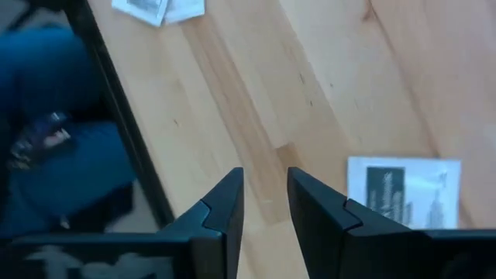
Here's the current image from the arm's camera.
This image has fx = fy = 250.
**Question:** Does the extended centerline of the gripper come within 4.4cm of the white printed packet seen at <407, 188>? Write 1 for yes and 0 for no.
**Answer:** 0

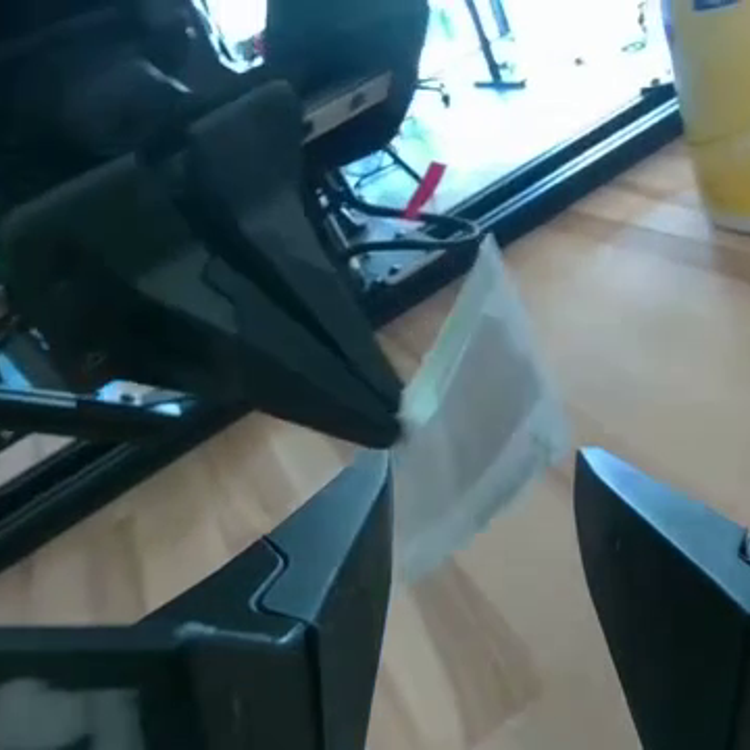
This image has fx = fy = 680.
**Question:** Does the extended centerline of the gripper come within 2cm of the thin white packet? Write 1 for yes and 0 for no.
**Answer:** 1

